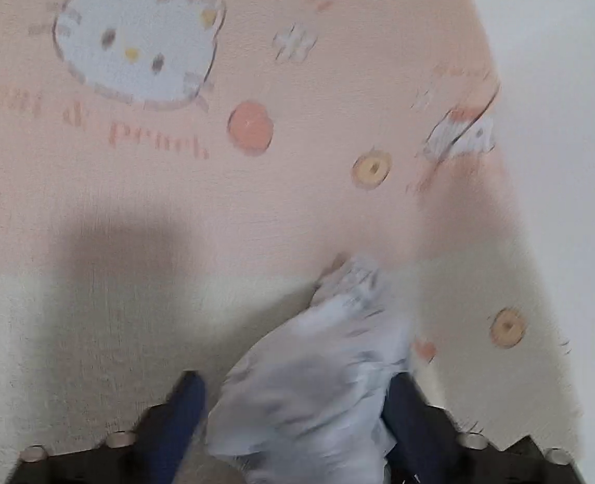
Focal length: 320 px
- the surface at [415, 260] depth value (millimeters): 554
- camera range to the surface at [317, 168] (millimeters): 485
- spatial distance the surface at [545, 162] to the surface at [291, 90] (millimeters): 455
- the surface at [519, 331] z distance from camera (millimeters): 369
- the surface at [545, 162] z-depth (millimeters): 433
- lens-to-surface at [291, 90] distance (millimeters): 421
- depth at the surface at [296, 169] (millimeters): 452
